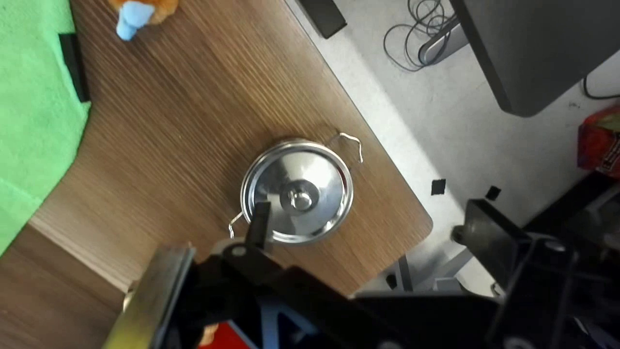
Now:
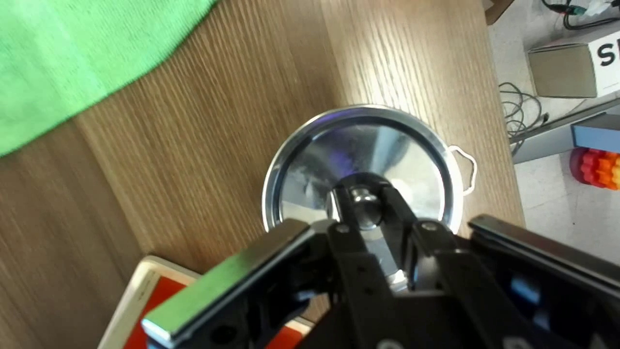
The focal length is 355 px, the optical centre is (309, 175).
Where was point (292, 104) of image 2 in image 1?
[185, 153]
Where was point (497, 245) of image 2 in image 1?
on the gripper
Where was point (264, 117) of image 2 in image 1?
[168, 171]
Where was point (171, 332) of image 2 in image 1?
moved
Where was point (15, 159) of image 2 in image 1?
[2, 268]
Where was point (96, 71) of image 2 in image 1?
[25, 187]
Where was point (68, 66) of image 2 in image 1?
[2, 192]
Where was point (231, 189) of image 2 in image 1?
[168, 228]
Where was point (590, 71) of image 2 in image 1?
out of view
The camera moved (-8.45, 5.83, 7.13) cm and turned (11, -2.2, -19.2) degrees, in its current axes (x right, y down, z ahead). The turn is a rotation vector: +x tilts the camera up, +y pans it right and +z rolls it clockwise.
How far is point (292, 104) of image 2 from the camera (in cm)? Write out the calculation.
In image 1: (185, 153)
Lens distortion: small
With the camera's turn undone = (185, 153) rotated by (-11, 2.2, 19.2) degrees = (203, 183)
Parallax in x = 203 - 292 = -89 px
Pixels from centre = 203 - 309 = -106 px
Depth = (focal length · move right - pixels from centre · move ahead) / parallax = (355 · (-8.45) - (-106) · 7.13) / (-89) = (-2999.75 - (-755.78)) / (-89) = -2243.97 / (-89) = 25.2 cm
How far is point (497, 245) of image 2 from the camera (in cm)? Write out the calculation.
In image 1: it moves with the camera, so can't triangulate
Depth ≈ 11.8 cm
